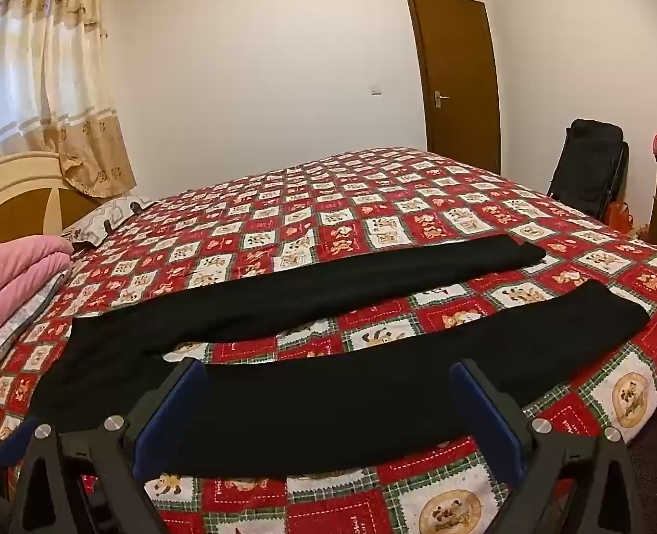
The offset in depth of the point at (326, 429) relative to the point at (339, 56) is -5.7 ft.
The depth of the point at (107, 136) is 4.4 ft.
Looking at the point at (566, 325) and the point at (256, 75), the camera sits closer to the point at (566, 325).
